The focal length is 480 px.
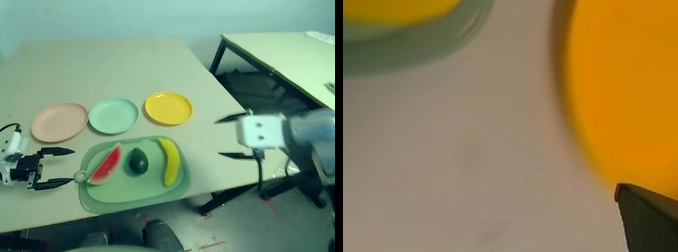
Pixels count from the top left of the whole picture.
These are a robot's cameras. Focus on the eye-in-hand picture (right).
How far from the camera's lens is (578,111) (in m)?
0.326

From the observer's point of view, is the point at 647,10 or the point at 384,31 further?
the point at 647,10

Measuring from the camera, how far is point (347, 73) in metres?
0.243

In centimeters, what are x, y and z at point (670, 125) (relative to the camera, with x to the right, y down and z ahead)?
(11.6, 0.1, 37.7)

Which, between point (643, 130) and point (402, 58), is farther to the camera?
point (643, 130)

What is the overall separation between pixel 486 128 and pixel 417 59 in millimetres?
59

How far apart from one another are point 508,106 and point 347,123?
0.334 feet

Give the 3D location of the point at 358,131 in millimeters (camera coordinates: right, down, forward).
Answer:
(-80, 3, 247)

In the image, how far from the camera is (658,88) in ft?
1.213

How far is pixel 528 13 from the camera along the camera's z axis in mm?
311

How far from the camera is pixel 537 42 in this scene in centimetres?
31.5

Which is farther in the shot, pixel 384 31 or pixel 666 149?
pixel 666 149

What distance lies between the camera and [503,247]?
0.978 ft

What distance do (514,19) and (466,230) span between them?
5.16 inches

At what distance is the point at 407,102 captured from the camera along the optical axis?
0.263 m

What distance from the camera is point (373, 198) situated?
0.251 meters

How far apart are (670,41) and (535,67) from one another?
0.119 meters
